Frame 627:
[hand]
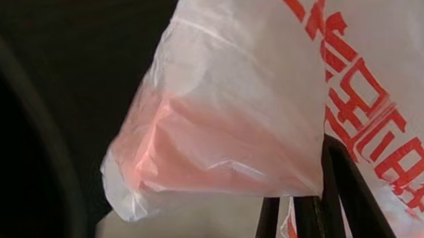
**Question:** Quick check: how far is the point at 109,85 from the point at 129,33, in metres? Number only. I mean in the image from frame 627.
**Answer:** 0.034

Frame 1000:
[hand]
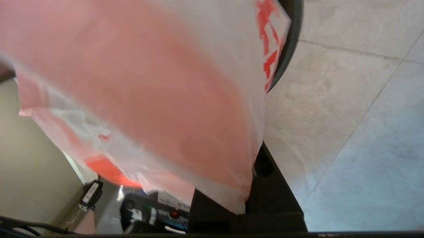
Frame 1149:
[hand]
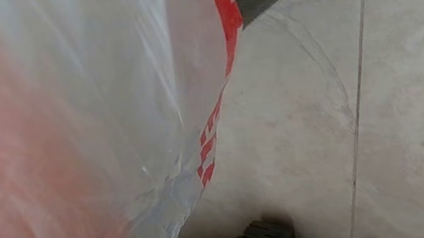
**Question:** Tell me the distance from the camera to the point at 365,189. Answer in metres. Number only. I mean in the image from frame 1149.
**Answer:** 0.489

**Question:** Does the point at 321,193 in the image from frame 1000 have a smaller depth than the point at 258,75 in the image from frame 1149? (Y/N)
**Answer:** N

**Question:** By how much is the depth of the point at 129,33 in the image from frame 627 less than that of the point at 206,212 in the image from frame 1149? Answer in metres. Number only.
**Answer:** 0.364

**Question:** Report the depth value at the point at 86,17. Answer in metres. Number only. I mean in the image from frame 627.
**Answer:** 0.235

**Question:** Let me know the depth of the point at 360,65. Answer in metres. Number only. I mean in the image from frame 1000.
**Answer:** 0.488

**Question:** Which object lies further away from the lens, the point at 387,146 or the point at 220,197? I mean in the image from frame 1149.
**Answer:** point at 220,197

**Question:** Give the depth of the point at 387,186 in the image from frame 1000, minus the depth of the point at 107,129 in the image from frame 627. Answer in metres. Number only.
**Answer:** 0.410

